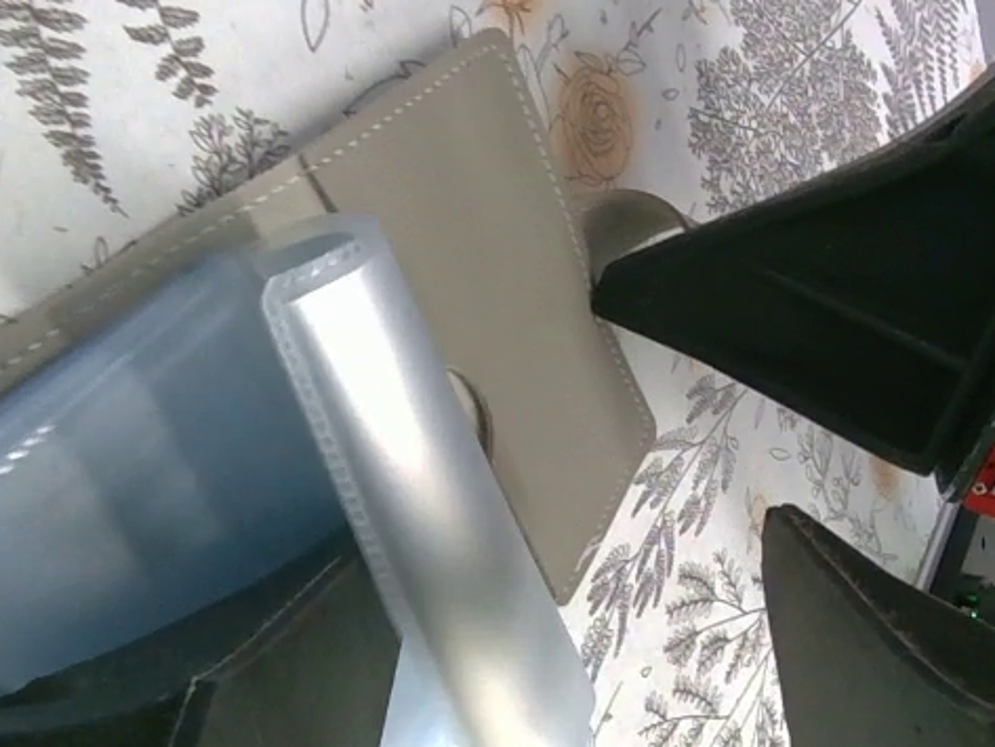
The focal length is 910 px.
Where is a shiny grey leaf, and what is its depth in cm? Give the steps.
Pixel: (432, 518)
Edges: (369, 566), (506, 503)
Apparent size = sqrt((506 - 369)^2 + (566 - 503)^2) = 151 px
Physical size: about 1.9 cm
Distance from the camera = focal length * physical size / apparent size = 910 * 1.9 / 151 = 11.5 cm
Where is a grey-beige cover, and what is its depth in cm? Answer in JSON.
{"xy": [495, 245], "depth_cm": 18.6}
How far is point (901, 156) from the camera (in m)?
0.170
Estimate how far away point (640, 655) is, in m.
0.227
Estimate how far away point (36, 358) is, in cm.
11.8
